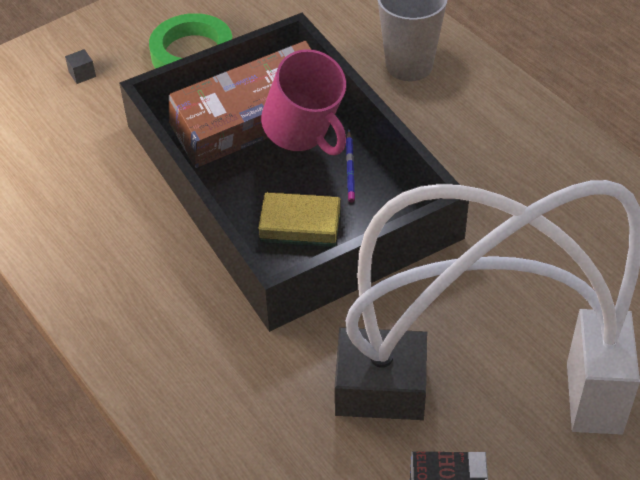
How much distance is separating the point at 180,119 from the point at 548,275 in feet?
1.693

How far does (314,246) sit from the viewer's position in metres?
1.368

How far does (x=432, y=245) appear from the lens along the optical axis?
1.348 m

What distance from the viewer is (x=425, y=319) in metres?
1.300

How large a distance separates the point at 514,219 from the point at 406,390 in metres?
0.227

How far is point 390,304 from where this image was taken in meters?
1.314

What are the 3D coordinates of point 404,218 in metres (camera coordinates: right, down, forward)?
(0.093, -0.024, 1.297)

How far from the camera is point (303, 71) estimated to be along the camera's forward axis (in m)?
1.392

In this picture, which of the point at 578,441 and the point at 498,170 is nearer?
the point at 578,441

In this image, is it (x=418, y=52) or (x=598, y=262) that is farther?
(x=418, y=52)

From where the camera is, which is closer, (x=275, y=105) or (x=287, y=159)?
(x=275, y=105)

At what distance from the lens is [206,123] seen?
1.408m

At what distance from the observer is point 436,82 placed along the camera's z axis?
155.2cm

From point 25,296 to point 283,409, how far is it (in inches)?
13.13

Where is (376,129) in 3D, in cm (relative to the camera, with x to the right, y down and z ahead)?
(6.9, -13.5, 144.3)

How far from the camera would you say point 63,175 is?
145.7 cm

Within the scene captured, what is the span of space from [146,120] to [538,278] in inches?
19.58
